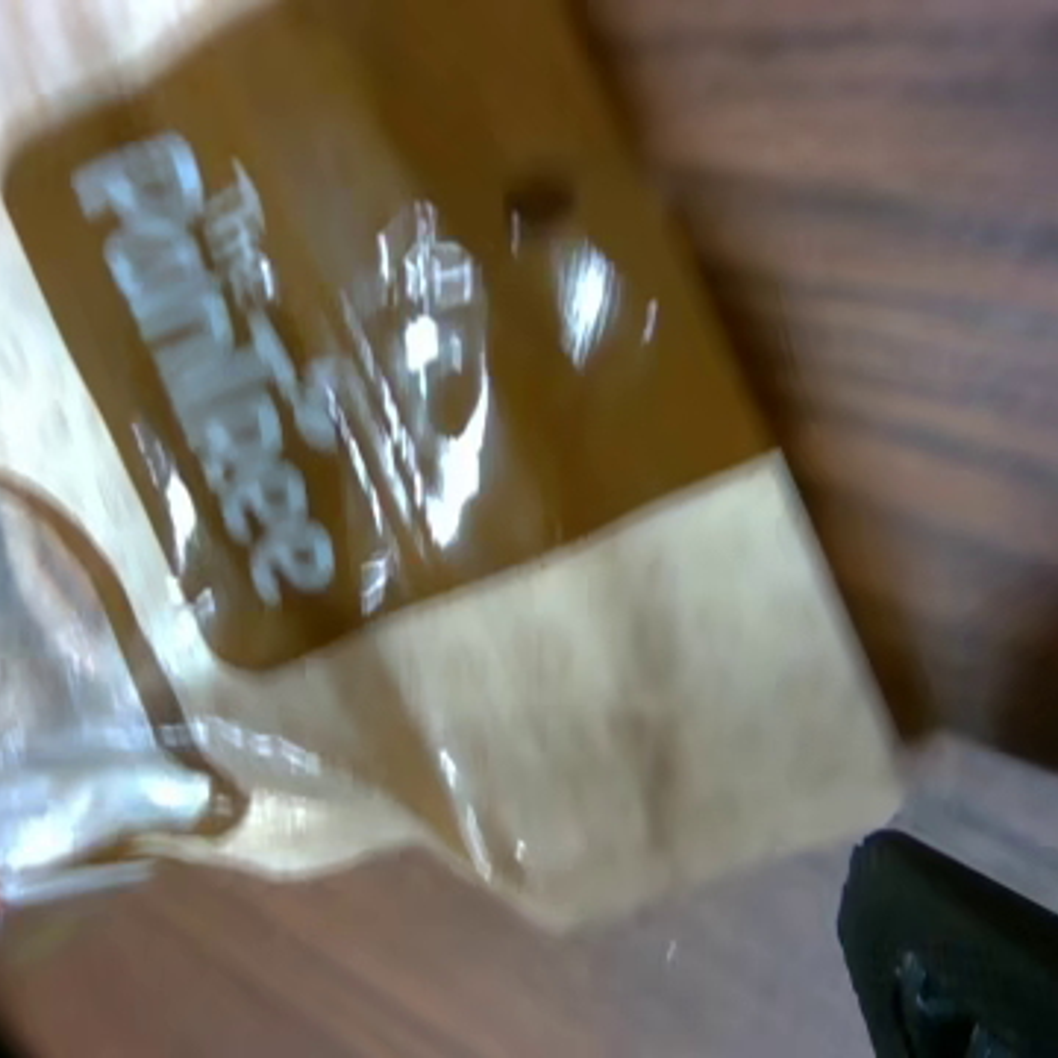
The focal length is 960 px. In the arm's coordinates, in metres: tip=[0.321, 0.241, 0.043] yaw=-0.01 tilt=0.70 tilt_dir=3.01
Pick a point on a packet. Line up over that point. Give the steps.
Packet: pixel (245, 263)
Going straight down, the gripper lands at: (562, 735)
Offset right in the image ~ -0.042 m
Offset up in the image ~ 0.056 m
Image right, in the arm's axes = (cos(yaw), sin(yaw)) = (cos(-0.01), sin(-0.01)) = (1.000, -0.010)
Image up, in the arm's axes = (-sin(yaw), cos(yaw)) = (0.010, 1.000)
Move = offset right * image right + offset up * image up = -0.042 * (1.000, -0.010) + 0.056 * (0.010, 1.000) = (-0.041, 0.056) m
Goal = tip + move = (0.321, 0.241) + (-0.041, 0.056) = (0.280, 0.297) m
Distance to move = sqrt((-0.041)**2 + 0.056**2) = 0.069 m
Lined up before the move (within 0.02 m)? 0.069 >= 0.02, so no
